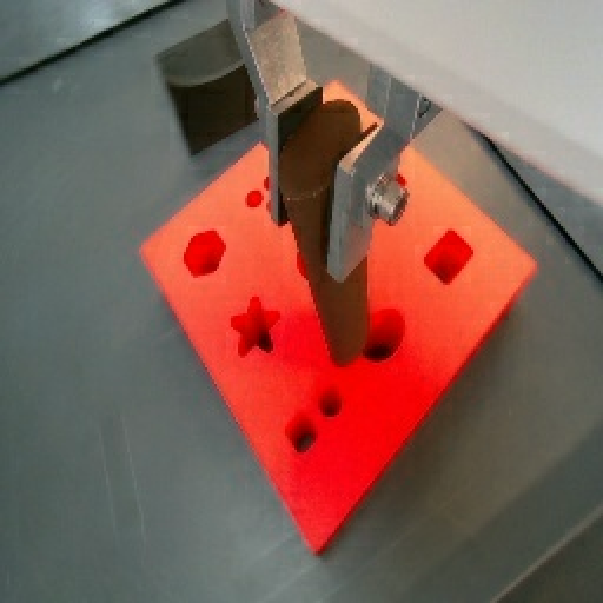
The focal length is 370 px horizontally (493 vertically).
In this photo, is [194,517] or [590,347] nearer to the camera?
[194,517]

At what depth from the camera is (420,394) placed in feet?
0.820

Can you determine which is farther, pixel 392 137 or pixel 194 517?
pixel 194 517

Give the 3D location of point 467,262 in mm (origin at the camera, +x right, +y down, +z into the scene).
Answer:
(140, -25, 297)

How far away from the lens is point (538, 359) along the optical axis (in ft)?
0.990

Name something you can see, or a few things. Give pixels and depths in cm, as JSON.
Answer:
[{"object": "red block", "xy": [224, 309], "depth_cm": 28.6}]

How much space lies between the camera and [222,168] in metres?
0.409

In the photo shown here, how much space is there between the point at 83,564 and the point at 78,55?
491 mm

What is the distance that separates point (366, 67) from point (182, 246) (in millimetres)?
290

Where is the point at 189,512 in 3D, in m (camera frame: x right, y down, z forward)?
(-0.081, 0.120, 0.282)

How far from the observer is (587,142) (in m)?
0.058

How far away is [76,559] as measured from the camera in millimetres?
276

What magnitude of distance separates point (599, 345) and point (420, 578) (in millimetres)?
207

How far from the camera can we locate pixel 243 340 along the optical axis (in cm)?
28.8

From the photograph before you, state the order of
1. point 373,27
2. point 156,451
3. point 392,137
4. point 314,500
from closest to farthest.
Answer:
point 373,27
point 392,137
point 314,500
point 156,451

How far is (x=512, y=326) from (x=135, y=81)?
486mm

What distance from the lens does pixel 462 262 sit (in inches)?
11.87

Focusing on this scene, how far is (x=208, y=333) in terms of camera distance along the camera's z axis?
0.917ft
